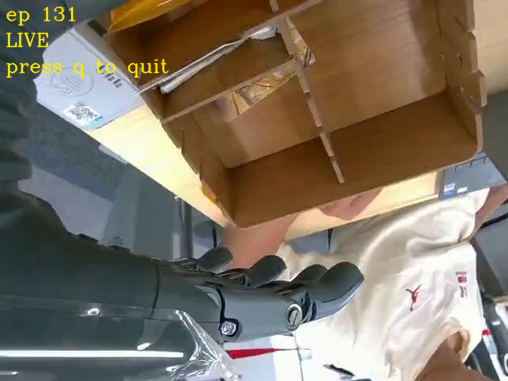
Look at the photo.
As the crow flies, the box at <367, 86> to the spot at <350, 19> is 0.053 m.
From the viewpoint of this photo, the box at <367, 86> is 0.263 m away.
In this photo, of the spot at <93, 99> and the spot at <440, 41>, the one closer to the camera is the spot at <440, 41>.
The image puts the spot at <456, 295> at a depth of 0.750 m.
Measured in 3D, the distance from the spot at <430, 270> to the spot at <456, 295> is 0.092 m.
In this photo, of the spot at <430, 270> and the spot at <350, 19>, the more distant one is the spot at <430, 270>.
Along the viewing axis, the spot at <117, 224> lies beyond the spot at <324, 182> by 0.985 m.
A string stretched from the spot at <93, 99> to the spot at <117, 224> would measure 1.054 m.
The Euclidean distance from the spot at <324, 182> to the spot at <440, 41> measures 0.130 m.
